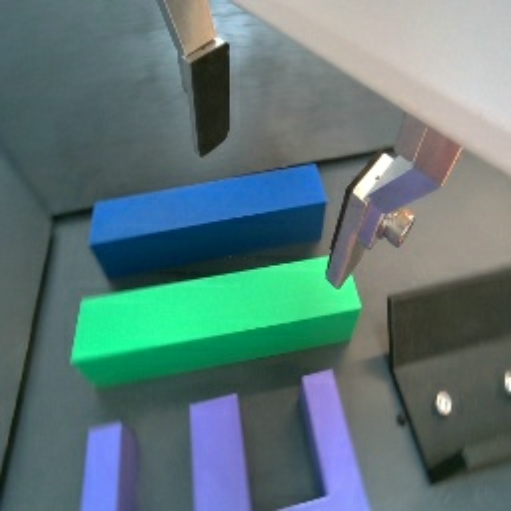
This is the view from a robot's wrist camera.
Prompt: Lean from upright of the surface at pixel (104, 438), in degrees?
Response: 89°.

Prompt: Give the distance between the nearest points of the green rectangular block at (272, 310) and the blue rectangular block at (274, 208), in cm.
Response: 3.8 centimeters.

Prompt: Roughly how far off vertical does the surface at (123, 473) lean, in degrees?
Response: 2°.

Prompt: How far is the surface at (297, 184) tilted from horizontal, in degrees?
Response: 0°.

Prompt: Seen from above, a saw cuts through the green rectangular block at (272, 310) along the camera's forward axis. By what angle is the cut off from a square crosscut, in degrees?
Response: 8°.

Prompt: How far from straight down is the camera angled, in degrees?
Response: 38°.

